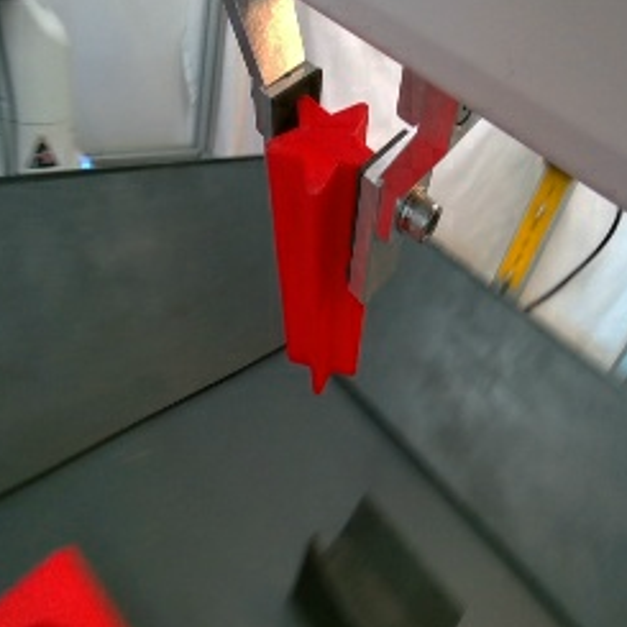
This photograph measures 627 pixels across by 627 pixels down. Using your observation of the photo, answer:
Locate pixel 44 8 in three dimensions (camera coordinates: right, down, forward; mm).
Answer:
(-347, -295, 504)

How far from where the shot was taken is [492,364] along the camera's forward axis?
1.709ft

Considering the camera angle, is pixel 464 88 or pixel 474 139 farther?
pixel 474 139

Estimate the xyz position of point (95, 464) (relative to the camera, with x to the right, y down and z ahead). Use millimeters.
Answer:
(-218, 113, 391)

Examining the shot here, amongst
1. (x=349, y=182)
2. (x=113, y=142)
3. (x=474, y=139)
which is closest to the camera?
(x=349, y=182)

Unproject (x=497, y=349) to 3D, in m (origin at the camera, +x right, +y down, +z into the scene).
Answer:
(0.240, 0.035, 0.527)

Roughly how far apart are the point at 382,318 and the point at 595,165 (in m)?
0.52

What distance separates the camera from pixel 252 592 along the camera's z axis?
0.36m

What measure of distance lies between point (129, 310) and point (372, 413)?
1.042 ft

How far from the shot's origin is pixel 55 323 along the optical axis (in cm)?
38.3

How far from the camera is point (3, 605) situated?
25.5 centimetres

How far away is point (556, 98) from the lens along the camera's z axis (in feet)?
0.20

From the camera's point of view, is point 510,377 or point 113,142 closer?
point 510,377

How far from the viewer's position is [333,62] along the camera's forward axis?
2.363 ft

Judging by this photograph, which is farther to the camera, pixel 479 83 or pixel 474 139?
pixel 474 139

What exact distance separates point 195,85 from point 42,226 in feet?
2.18

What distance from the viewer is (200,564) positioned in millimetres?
361

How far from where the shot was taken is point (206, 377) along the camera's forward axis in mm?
495

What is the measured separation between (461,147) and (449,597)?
1.524 ft

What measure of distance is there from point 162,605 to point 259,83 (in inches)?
13.09

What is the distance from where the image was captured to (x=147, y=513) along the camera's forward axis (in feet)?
1.23

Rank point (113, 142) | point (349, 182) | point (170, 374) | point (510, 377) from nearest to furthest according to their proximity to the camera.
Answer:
point (349, 182) < point (170, 374) < point (510, 377) < point (113, 142)

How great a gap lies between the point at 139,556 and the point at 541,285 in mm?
576
